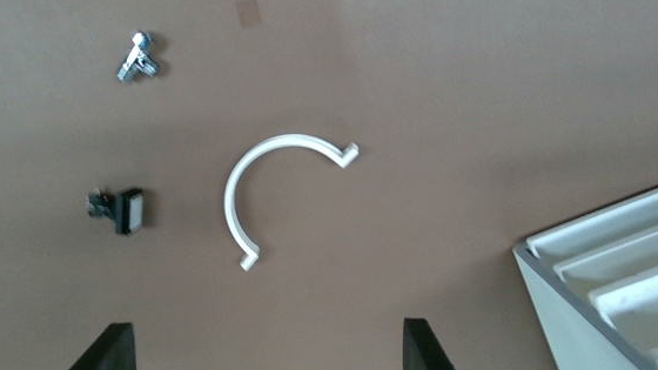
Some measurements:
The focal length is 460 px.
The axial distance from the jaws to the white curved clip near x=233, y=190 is 14.6 inches.
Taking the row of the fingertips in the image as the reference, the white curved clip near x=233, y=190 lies above it.
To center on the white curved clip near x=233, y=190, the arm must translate left.
